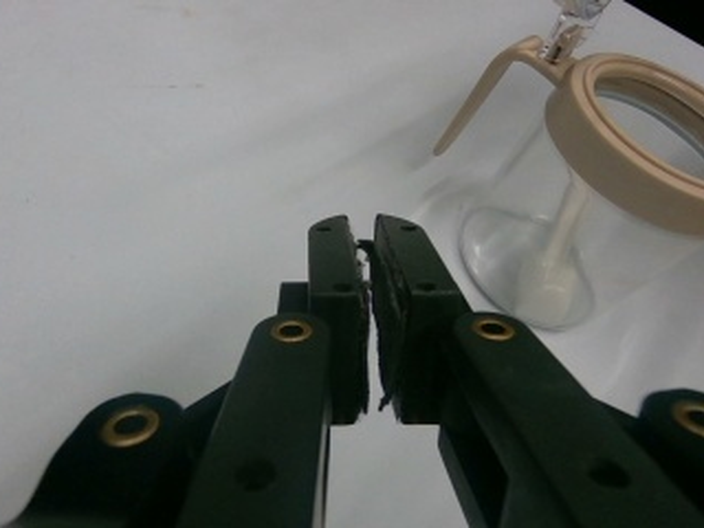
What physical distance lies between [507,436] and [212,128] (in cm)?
22.1

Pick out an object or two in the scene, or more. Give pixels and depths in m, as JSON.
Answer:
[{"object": "jar", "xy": [568, 232], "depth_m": 0.194}]

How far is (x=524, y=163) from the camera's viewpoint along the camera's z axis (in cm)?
20.5

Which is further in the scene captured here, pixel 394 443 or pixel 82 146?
pixel 82 146

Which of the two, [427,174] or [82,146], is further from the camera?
[427,174]

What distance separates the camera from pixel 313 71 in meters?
0.290

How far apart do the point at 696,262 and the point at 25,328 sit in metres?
0.346

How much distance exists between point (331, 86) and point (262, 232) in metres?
0.121

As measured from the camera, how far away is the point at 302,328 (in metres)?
0.076

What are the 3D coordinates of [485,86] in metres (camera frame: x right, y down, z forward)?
(0.059, -0.079, 0.215)

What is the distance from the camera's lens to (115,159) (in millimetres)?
211

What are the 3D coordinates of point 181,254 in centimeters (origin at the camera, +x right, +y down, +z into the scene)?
(-7.1, -0.4, 19.5)

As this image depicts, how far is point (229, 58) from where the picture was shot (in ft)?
0.900

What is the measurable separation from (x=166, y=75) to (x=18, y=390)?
0.575ft

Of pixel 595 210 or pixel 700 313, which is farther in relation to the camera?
pixel 700 313

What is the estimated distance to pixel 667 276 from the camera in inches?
10.96

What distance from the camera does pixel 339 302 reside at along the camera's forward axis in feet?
0.264

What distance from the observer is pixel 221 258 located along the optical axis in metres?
0.199
